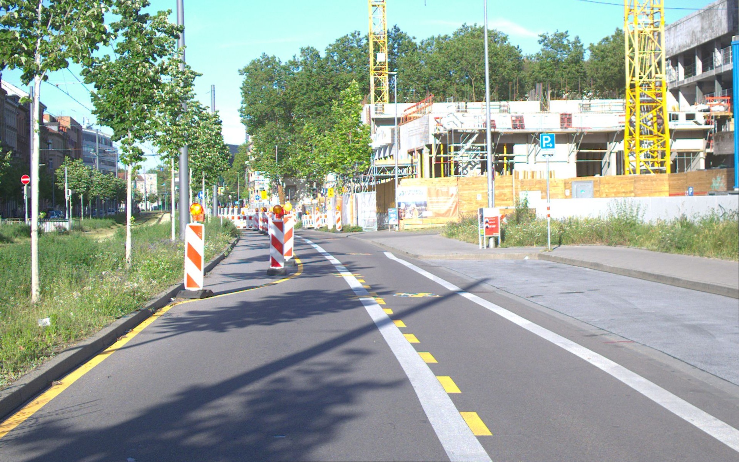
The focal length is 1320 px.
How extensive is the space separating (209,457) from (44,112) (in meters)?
10.8

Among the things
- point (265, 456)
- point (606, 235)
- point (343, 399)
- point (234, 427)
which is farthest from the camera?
point (606, 235)

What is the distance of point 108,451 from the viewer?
8.11 meters

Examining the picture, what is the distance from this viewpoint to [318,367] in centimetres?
1232

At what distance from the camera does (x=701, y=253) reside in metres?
30.5

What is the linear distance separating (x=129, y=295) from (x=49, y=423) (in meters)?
7.71

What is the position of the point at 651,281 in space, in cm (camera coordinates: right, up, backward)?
(533, -102, -2474)

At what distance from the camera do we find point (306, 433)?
8858 mm

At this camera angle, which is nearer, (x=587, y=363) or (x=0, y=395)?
(x=0, y=395)

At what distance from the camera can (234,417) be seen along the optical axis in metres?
9.49

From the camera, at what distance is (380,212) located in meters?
76.5

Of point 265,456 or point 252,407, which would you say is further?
point 252,407

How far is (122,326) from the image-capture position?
49.7 feet

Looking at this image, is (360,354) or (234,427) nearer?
(234,427)

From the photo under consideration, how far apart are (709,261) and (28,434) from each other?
21.4 m

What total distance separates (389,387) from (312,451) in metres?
2.88

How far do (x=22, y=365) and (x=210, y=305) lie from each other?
8.73 m

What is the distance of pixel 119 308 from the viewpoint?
16.5 meters

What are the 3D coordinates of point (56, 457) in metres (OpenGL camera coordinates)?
(-1.87, -1.38, -7.93)

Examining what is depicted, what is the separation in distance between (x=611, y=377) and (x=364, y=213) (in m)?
66.7

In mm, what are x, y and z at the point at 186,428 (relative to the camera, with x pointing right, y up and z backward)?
(-1224, -1364, -8946)

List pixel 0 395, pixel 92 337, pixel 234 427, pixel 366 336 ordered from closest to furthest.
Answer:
pixel 234 427 → pixel 0 395 → pixel 92 337 → pixel 366 336

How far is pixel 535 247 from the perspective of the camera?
1543 inches
